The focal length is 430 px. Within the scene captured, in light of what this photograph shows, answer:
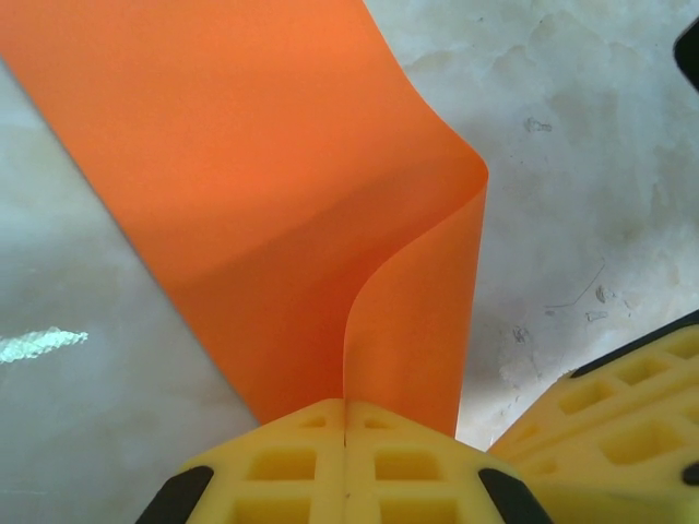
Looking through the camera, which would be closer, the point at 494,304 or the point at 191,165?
the point at 191,165

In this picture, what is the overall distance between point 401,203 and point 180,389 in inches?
3.15

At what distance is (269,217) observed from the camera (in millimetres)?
116

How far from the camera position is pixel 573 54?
0.173 meters

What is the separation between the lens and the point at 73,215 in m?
0.099

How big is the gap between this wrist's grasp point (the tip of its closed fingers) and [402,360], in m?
0.031

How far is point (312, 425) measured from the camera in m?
0.079

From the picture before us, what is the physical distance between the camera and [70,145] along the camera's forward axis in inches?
3.88

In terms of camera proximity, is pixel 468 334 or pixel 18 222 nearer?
pixel 18 222

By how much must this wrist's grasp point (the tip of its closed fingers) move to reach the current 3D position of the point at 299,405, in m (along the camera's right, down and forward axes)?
(-0.012, 0.003, 0.022)

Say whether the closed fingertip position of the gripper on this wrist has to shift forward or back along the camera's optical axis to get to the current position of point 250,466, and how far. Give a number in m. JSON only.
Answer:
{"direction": "back", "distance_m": 0.028}

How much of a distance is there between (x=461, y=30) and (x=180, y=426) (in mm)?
154

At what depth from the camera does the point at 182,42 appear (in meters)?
0.109

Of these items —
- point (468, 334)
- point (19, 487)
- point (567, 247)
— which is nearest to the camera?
point (19, 487)

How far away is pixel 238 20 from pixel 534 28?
117 millimetres

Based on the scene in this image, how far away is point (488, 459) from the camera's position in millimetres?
66

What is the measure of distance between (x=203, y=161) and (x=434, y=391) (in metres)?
0.091

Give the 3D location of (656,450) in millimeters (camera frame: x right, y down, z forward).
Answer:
(47, 28, 64)

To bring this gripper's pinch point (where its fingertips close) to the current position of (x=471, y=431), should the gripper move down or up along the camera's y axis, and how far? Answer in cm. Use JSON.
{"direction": "down", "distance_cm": 1.9}

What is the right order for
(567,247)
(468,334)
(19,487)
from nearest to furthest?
(19,487) < (468,334) < (567,247)

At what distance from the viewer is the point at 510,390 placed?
0.479ft

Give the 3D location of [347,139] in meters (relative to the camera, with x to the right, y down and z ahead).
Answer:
(0.002, -0.037, 0.126)

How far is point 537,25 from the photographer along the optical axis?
0.546ft

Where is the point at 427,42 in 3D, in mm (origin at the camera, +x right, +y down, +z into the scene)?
(29, -75, 144)

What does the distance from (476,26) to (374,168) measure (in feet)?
0.240

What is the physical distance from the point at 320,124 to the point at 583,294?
11.9 centimetres

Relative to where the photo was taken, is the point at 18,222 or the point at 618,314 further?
the point at 618,314
